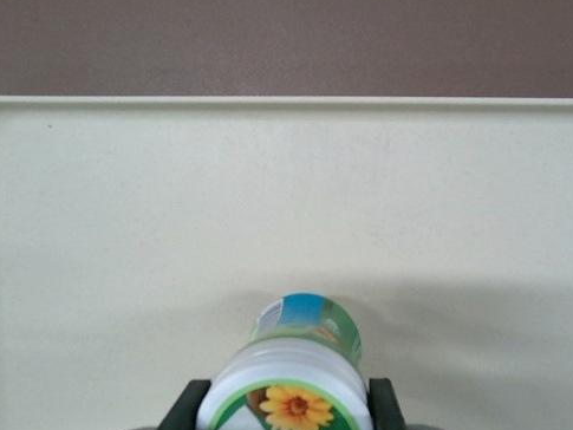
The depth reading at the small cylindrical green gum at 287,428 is 0.13 m.
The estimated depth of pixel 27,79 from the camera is 0.26 m.
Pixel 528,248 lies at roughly 0.22 m from the camera.
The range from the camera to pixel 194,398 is 0.13 m.
